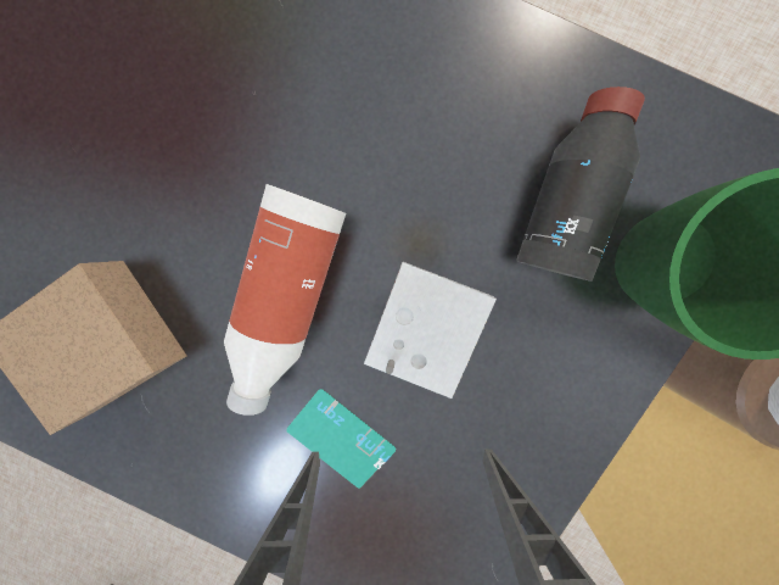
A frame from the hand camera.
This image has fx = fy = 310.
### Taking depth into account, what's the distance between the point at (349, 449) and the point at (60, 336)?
24.7 cm

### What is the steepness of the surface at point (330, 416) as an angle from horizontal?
0°

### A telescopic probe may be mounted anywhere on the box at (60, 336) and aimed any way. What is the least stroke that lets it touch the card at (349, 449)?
10.9 cm

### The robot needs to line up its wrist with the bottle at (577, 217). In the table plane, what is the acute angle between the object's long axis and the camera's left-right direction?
75°

